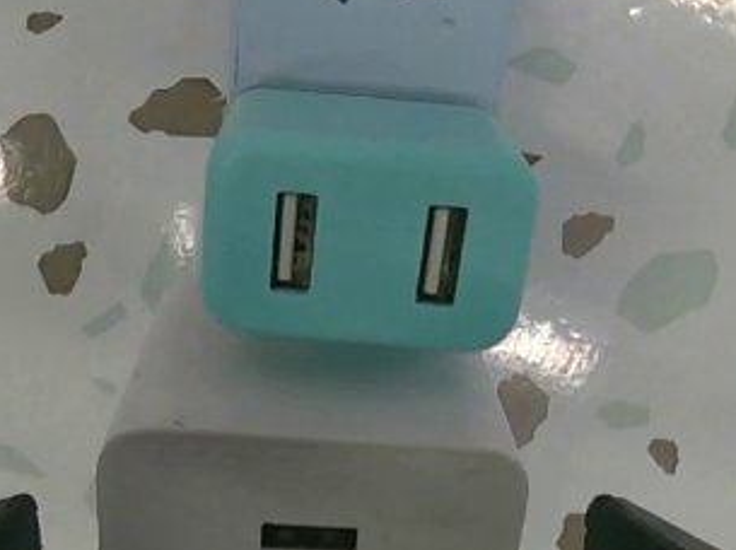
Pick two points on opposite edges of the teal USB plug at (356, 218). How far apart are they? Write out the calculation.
True size ≈ 3.9 cm
Endpoints: (206, 204), (530, 235)
Apparent size = sqrt((530 - 206)^2 + (235 - 204)^2) = 325 px
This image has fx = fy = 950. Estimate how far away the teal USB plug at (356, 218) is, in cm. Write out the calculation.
Depth = focal length * true size / apparent size = 950 * 3.9 / 325 = 11.4 cm
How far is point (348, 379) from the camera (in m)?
0.128
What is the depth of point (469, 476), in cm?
11.7
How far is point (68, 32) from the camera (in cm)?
17.1
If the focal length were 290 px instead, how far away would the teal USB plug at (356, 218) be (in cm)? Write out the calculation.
Depth = focal length * true size / apparent size = 290 * 3.9 / 325 = 3.5 cm
